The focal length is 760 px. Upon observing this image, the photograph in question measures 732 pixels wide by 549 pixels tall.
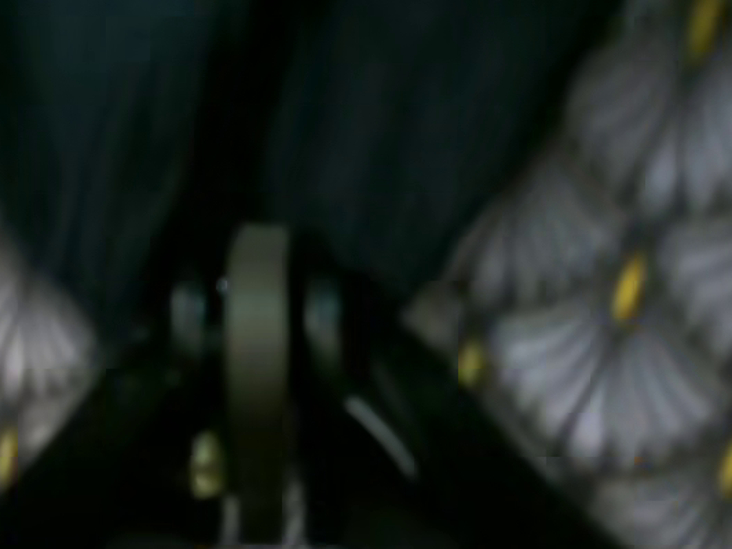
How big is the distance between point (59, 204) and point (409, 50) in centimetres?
6.1

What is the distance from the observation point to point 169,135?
0.383ft

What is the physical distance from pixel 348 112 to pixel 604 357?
2.09 inches

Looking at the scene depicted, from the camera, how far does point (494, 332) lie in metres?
0.118

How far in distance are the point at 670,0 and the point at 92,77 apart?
0.283 ft

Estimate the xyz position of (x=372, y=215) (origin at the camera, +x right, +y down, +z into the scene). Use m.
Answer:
(0.000, -0.009, 0.119)

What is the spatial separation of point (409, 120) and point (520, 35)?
20mm

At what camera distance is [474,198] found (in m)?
0.118

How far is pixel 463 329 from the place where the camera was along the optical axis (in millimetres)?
118

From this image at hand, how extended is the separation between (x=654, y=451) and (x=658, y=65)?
55 mm

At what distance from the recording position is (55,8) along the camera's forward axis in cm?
12.4

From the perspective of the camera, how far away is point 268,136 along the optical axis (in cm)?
11.9

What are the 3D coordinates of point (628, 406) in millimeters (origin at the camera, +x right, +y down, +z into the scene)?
(38, 20, 114)

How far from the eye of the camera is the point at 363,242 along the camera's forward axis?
0.118 m

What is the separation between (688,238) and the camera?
11.3cm

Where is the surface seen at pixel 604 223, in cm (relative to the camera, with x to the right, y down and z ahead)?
(3.4, -0.7, 11.5)

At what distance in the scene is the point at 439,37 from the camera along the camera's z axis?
0.392ft

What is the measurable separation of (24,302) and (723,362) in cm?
11.3
